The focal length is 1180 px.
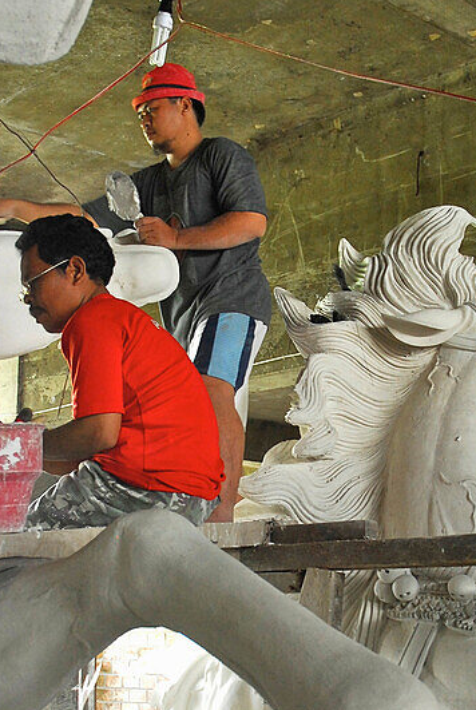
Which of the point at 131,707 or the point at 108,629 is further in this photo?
the point at 131,707

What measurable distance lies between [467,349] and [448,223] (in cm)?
37

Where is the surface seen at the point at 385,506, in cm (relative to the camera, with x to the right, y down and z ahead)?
(43, 44, 340)

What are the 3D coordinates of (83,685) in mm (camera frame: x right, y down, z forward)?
(-1071, 2285, 8017)

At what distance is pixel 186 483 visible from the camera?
105 inches

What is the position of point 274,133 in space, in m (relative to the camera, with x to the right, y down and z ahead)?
(0.24, -1.42, 7.71)

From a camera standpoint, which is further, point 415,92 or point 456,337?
point 415,92

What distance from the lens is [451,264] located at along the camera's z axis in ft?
11.3

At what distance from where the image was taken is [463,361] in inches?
136

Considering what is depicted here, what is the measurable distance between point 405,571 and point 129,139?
5.02m

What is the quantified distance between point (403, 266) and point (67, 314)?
136 cm

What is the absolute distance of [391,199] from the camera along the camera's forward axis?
7064 mm

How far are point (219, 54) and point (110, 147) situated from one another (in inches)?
52.2

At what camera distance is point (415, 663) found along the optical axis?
296 cm

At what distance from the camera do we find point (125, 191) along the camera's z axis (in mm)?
3385

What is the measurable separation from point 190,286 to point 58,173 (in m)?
4.22

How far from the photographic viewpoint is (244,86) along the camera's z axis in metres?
7.01

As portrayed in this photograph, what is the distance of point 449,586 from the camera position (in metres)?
2.93

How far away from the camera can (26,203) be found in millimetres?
2744

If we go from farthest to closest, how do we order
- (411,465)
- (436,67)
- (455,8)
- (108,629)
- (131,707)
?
(131,707) > (436,67) > (455,8) > (411,465) > (108,629)

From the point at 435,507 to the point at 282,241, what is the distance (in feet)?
14.8

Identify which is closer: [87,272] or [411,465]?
[87,272]

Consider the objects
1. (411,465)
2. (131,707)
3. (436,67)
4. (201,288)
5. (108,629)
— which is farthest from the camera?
(131,707)
